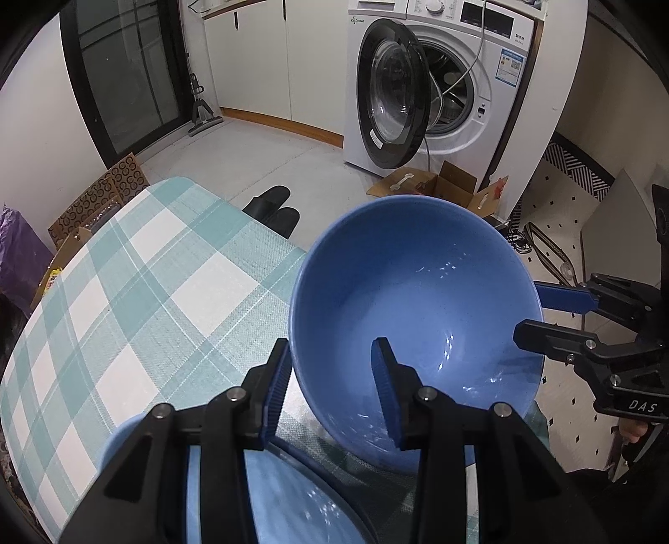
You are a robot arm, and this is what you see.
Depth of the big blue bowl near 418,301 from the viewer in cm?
19.5 cm

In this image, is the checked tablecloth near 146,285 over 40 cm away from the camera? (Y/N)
N

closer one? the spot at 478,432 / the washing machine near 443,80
the spot at 478,432

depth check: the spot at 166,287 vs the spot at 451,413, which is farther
the spot at 166,287

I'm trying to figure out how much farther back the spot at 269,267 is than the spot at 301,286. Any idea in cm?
12.6 cm

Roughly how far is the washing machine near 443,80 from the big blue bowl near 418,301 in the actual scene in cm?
84.1 cm

